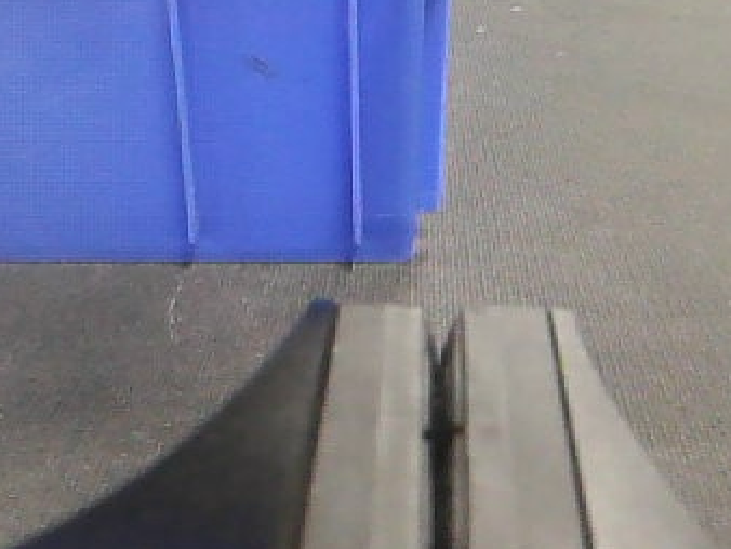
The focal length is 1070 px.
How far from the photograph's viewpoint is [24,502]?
0.32 m

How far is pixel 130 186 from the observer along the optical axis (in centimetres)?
43.2

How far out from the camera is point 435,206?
1.532ft

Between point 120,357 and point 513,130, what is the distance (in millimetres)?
290

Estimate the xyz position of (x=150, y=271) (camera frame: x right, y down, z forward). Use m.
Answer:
(-0.087, -0.002, 0.439)

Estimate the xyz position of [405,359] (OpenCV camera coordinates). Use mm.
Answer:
(4, 9, 111)

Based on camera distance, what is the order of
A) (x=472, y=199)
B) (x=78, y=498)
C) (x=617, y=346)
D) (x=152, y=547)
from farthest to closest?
(x=472, y=199) → (x=617, y=346) → (x=78, y=498) → (x=152, y=547)

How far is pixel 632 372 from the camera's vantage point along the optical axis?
38.2 centimetres

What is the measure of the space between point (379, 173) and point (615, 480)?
34.1 centimetres

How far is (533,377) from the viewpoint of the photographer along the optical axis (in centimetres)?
11.0

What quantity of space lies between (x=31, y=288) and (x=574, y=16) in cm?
52.4

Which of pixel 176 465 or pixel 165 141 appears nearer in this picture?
pixel 176 465

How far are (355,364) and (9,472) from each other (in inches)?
9.84

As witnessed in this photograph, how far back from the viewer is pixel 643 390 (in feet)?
1.23

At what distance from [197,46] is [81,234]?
0.312ft

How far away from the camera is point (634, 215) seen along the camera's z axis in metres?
0.50

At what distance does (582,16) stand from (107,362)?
0.55 meters

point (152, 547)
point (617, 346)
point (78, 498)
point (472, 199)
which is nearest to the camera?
point (152, 547)

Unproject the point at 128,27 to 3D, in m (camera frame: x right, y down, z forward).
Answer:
(-0.087, -0.091, 0.389)

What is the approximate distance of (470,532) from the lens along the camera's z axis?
0.09m

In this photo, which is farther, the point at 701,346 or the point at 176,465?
the point at 701,346

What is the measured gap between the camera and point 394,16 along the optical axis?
1.280 ft

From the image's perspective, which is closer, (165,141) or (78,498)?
(78,498)
